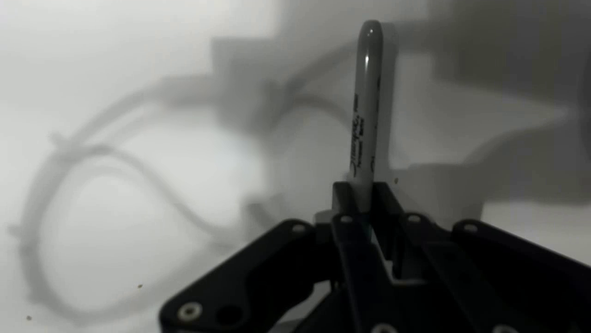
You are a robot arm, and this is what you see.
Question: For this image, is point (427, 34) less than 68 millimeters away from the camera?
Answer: no

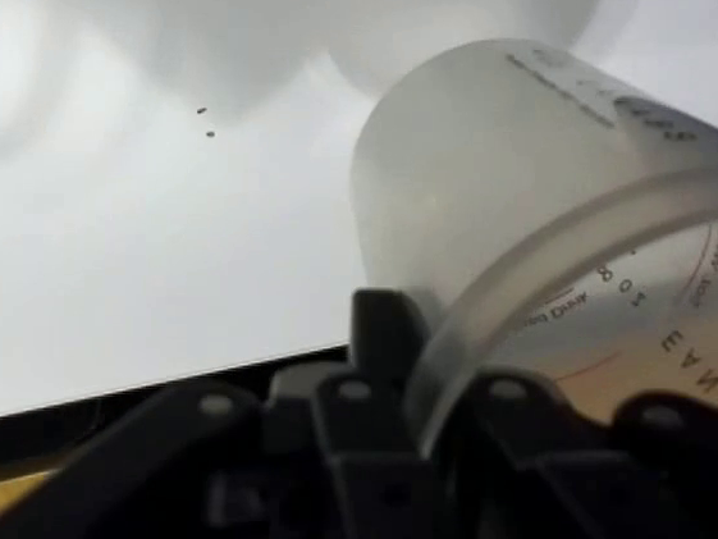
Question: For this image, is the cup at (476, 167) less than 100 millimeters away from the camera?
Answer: no

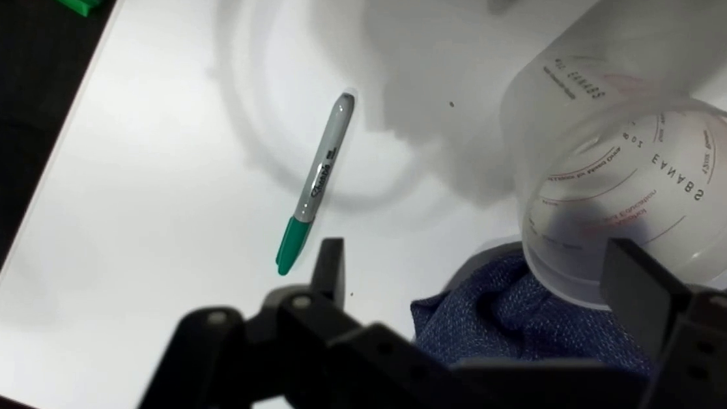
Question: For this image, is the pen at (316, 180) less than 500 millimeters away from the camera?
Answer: yes

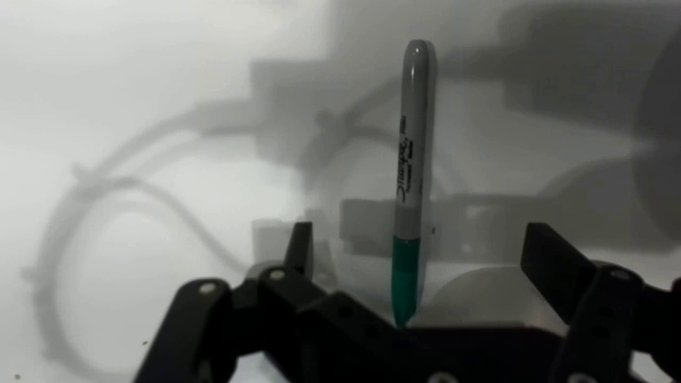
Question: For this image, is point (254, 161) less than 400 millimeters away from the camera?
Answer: yes

